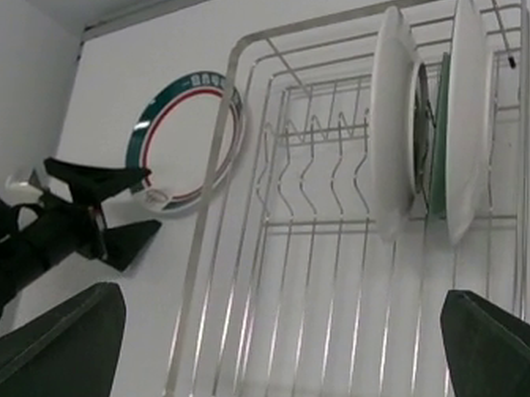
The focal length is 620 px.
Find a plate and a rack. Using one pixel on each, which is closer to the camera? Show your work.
Plate: pixel (472, 81), depth ≈ 41.9 cm
Rack: pixel (306, 341), depth ≈ 62.9 cm
Depths: 41.9 < 62.9
Closer to the camera: plate
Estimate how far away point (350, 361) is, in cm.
59.4
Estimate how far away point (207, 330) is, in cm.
69.7
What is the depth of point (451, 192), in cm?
42.3
